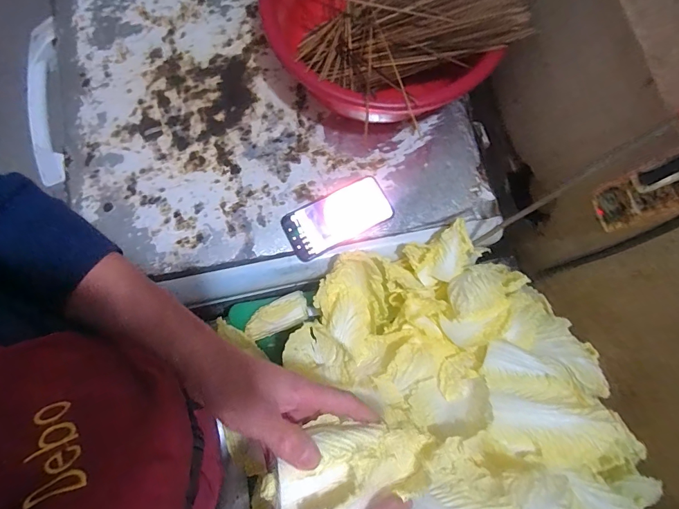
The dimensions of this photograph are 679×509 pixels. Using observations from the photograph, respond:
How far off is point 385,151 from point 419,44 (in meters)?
0.159

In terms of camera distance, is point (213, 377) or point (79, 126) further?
point (79, 126)

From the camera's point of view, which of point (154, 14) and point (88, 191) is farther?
point (154, 14)

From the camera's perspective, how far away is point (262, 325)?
611mm

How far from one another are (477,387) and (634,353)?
194mm

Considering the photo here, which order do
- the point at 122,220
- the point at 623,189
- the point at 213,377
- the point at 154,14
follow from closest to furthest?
the point at 213,377, the point at 623,189, the point at 122,220, the point at 154,14

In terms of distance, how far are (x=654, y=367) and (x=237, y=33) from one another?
0.778 metres

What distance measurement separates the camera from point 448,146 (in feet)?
2.184

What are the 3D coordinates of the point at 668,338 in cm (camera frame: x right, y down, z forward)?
(36.3, 9.3, 47.1)

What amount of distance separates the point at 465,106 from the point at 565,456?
0.530m

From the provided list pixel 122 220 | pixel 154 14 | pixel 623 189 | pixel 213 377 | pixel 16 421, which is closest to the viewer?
pixel 16 421

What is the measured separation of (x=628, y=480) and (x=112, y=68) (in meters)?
0.974

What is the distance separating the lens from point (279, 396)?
1.061ft

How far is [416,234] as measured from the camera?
63.0cm

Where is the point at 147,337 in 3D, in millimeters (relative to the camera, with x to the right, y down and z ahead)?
(-157, 67, 317)

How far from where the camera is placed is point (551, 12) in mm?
527

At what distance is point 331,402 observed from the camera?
34.1 centimetres

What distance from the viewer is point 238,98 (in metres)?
0.658

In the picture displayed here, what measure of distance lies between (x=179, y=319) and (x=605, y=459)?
1.839ft

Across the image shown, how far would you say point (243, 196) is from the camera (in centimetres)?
62.2

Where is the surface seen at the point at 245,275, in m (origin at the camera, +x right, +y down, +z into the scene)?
(-0.143, 0.032, 0.600)

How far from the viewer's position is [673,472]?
0.506 m

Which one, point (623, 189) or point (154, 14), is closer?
point (623, 189)
